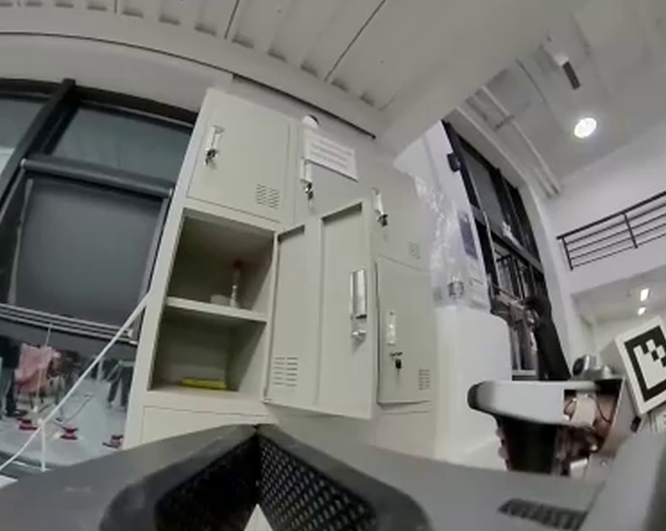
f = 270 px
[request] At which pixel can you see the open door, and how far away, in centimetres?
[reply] (342, 308), 52.4 centimeters
